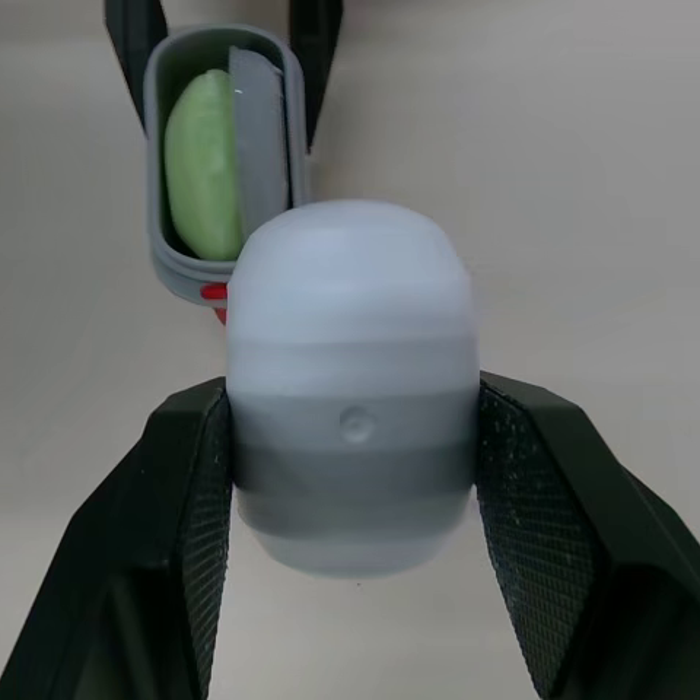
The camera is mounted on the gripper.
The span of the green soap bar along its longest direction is 4.9 cm.
